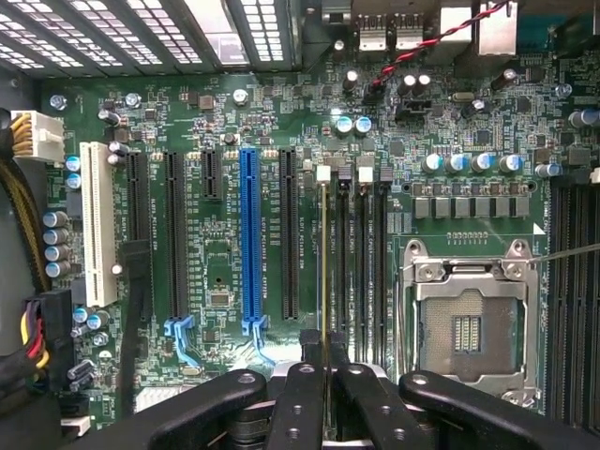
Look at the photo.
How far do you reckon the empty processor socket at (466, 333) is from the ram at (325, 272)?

About 84 mm, straight-line.

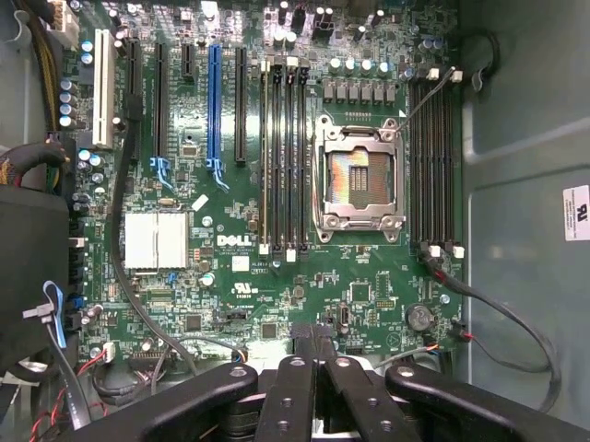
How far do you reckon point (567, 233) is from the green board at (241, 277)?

About 219 mm, straight-line.

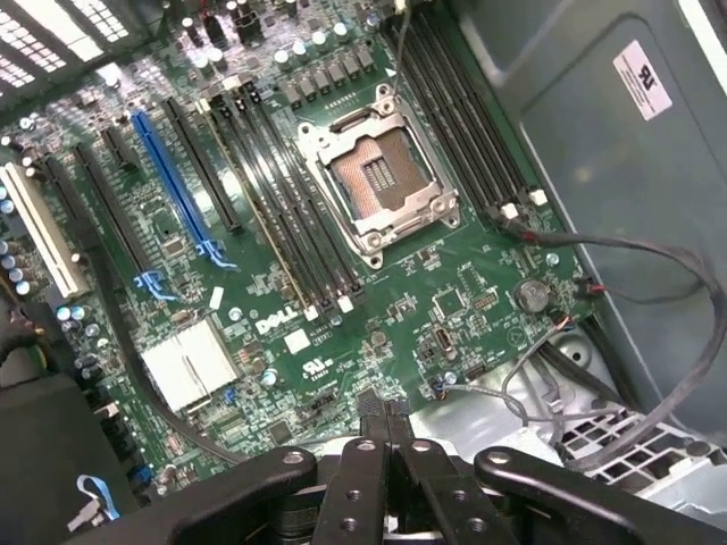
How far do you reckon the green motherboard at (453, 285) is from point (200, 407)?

About 176 mm, straight-line.

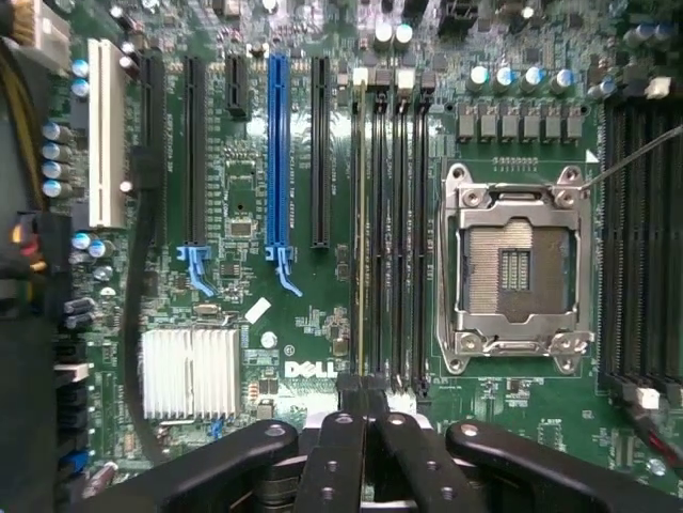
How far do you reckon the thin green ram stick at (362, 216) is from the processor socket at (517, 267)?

About 81 mm, straight-line.

